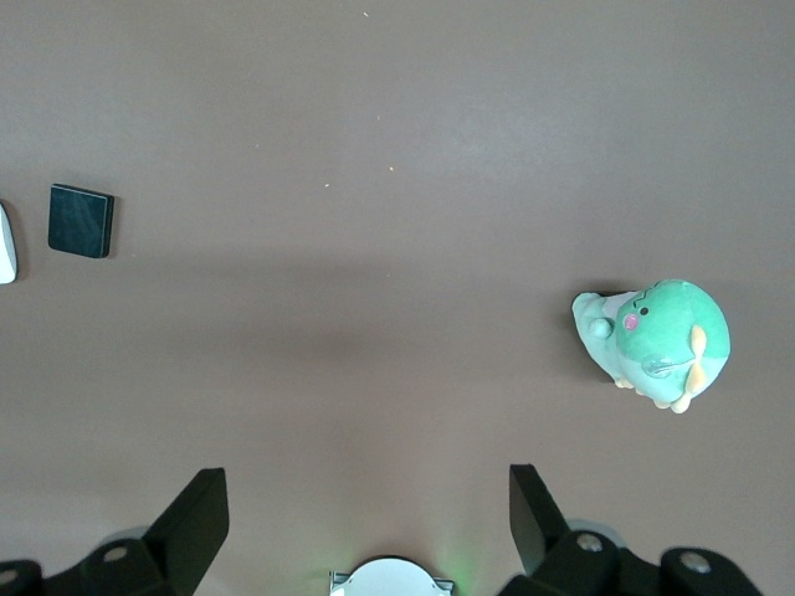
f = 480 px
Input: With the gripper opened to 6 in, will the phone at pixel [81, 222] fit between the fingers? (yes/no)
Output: yes
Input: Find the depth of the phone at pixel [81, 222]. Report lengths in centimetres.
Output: Approximately 61 cm.
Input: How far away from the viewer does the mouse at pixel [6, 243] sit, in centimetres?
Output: I'd estimate 62 cm.
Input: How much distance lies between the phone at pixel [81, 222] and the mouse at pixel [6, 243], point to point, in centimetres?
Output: I'd say 11 cm.
